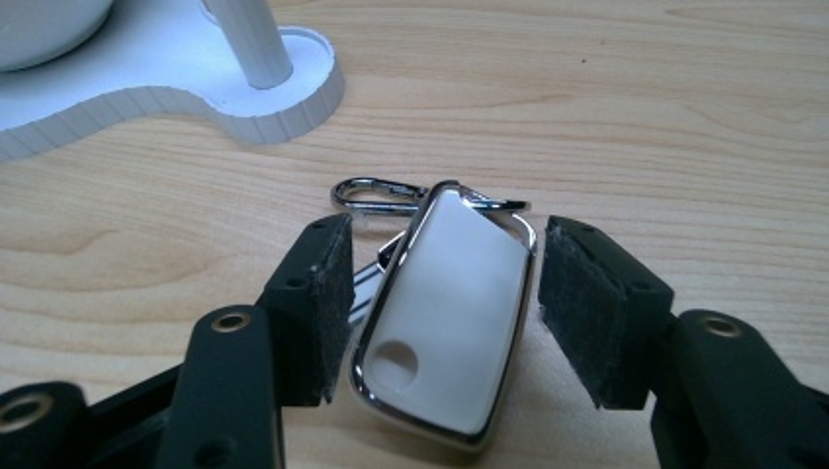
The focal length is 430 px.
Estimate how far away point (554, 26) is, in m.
0.198
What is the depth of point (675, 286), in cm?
13.0
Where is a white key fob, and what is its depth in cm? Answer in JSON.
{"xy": [436, 346], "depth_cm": 11.1}
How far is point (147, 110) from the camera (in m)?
0.194
